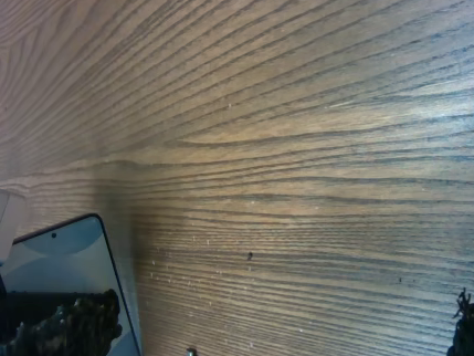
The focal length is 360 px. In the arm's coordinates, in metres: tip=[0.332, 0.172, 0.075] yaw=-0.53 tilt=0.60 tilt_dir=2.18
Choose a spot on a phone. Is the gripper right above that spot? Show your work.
Phone: pixel (60, 261)
Going straight down, the gripper lands at: (384, 236)
Gap right in the image: about -0.196 m
Gap up in the image: about -0.039 m
Image right, in the arm's axes = (cos(yaw), sin(yaw)) = (cos(-0.53), sin(-0.53)) = (0.863, -0.506)
Image up, in the arm's axes = (-sin(yaw), cos(yaw)) = (0.506, 0.863)
Move = gap right * image right + gap up * image up = -0.196 * (0.863, -0.506) + (-0.039) * (0.506, 0.863) = (-0.189, 0.066) m
Target = tip + move = (0.332, 0.172) + (-0.189, 0.066) = (0.143, 0.238) m
Length of the move = sqrt((-0.189)^2 + 0.066^2) = 0.200 m
Lined up (within 0.02 m)? 0.200 >= 0.02, so no
